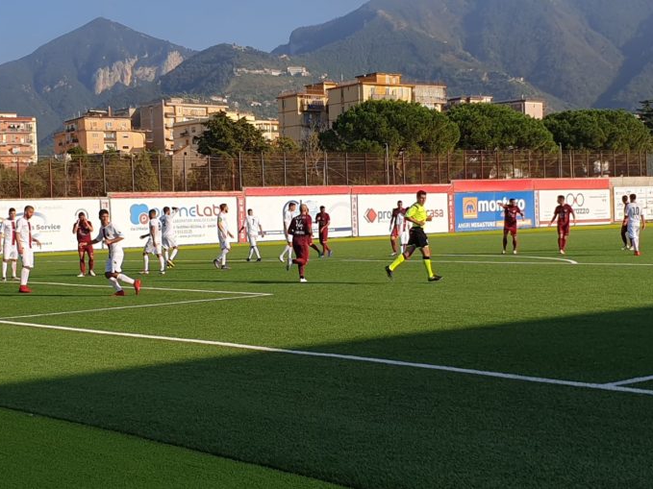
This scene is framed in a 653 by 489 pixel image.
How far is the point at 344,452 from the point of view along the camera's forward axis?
22.9 ft

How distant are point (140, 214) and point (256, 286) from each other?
25.2 m

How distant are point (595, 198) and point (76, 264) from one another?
40.2m

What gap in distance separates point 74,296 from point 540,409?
13933 mm

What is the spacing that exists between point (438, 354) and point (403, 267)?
1497 cm

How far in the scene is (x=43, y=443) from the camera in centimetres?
756

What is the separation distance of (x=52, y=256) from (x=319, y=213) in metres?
14.3

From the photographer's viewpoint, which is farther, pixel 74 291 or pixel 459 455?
pixel 74 291

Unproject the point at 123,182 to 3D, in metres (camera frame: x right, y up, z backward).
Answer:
(-9.84, 3.03, -48.06)

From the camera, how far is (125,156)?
49617 mm

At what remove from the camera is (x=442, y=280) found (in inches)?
851

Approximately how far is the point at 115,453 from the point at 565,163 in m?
62.6

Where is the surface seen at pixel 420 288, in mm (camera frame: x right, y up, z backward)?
(1855, -872, -19699)

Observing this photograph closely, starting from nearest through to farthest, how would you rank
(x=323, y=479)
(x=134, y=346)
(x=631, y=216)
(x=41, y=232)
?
1. (x=323, y=479)
2. (x=134, y=346)
3. (x=631, y=216)
4. (x=41, y=232)

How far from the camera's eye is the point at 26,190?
45078mm

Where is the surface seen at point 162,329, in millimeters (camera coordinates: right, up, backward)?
(-2380, -1224, -14362)

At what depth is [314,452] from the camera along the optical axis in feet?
23.0

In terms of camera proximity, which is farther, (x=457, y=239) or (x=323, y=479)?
(x=457, y=239)

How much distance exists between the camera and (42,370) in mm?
10910

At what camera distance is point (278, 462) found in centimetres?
679

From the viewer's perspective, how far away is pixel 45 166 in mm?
46156

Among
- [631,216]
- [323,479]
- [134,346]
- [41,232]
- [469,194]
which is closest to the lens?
[323,479]
